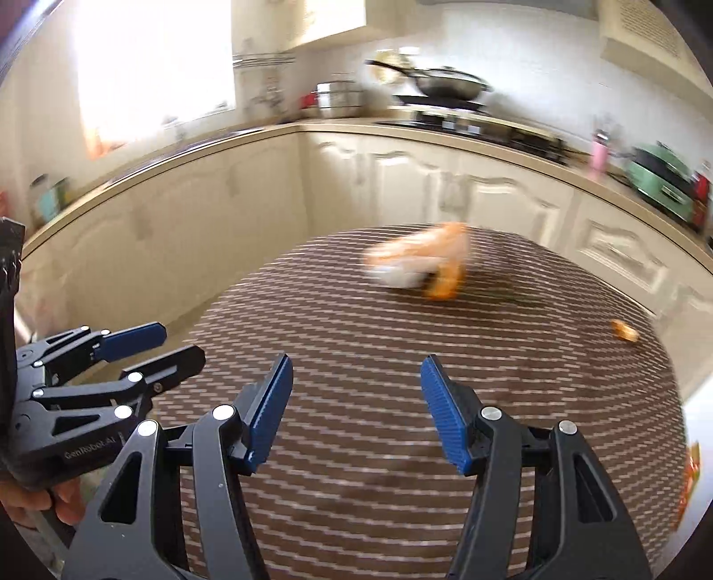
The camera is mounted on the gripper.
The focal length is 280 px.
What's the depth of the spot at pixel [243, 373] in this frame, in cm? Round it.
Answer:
It's roughly 22 centimeters from the lens.
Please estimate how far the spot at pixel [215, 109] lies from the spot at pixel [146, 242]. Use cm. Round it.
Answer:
Roughly 103 centimeters in a straight line.
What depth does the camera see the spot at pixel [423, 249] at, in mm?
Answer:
Approximately 278 millimeters.
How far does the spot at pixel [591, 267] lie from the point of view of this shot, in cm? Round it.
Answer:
Close to 57 centimeters.
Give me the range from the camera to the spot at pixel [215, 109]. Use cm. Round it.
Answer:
It's roughly 130 centimeters from the lens.
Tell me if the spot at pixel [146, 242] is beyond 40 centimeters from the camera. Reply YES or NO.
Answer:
YES
